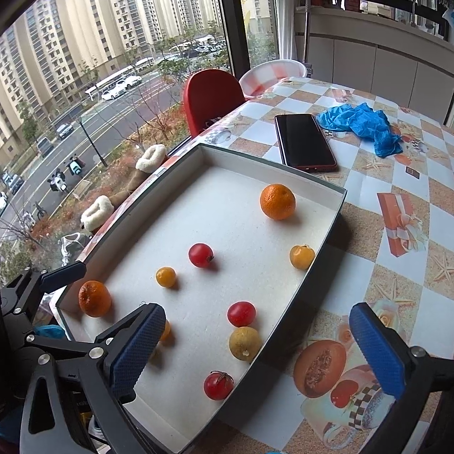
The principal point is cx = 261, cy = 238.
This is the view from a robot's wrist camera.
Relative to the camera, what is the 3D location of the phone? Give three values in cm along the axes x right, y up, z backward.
(7.0, 13.6, -29.5)

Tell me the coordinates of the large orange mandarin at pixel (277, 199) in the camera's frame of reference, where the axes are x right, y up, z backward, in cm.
(2.0, 4.3, -21.5)

